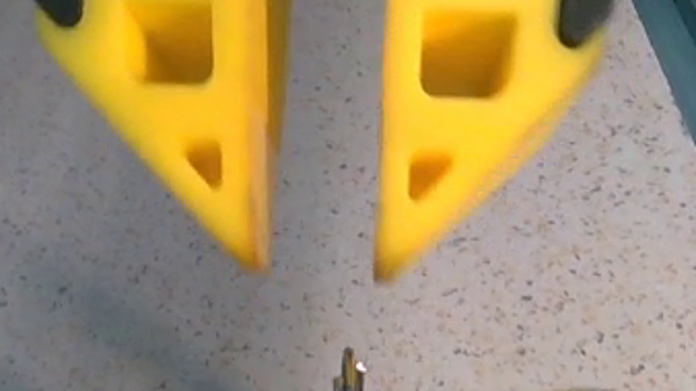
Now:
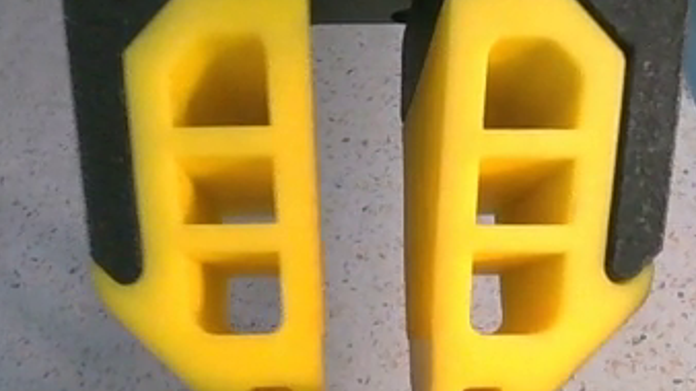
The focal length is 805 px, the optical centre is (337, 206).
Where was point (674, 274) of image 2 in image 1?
[672, 305]
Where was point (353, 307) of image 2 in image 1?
[348, 332]
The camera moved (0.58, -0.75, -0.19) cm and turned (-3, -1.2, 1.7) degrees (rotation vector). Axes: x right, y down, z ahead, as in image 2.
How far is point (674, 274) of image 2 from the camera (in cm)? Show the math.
Match in image 1: (672, 305)
Lens distortion: small
Corrected for the turn = (672, 305) rotated by (3, 1.2, -1.7) degrees = (692, 253)
Disparity in y = 253 - 274 = -21 px
Pixels from centre = 253 - 206 = 47 px
Depth = (focal length * move down - pixels from centre * move ahead) / disparity = (805 * (-0.75) - 47 * (-0.19)) / (-21) = (-603.75 - (-8.93)) / (-21) = -594.82 / (-21) = 28.3 cm
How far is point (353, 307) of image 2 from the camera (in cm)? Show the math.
Match in image 1: (348, 332)
Lens distortion: small
Corrected for the turn = (348, 332) rotated by (3, 1.2, -1.7) degrees = (368, 289)
Disparity in y = 289 - 307 = -18 px
Pixels from centre = 289 - 206 = 83 px
Depth = (focal length * move down - pixels from centre * move ahead) / disparity = (805 * (-0.75) - 83 * (-0.19)) / (-18) = (-603.75 - (-15.77)) / (-18) = -587.98 / (-18) = 32.7 cm
